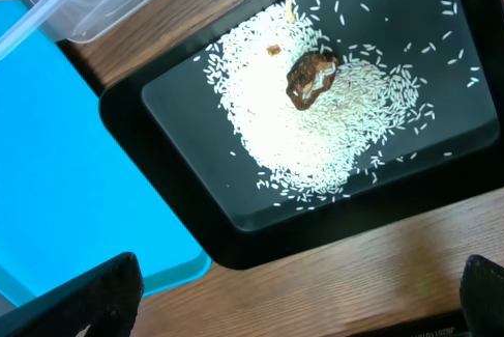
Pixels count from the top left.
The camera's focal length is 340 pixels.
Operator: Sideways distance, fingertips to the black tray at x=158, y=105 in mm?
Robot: 118mm left.
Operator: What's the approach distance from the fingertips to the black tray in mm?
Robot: 196mm.
